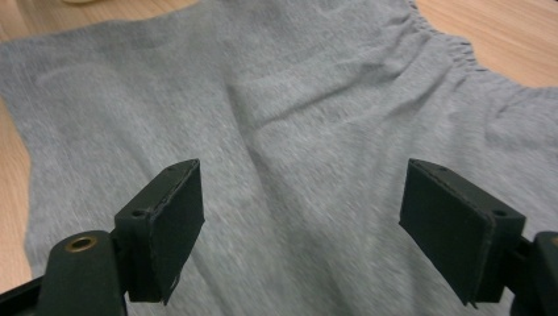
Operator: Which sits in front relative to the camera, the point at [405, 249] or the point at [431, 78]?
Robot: the point at [405, 249]
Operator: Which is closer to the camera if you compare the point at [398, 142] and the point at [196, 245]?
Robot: the point at [196, 245]
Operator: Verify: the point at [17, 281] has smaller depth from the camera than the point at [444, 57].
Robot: yes
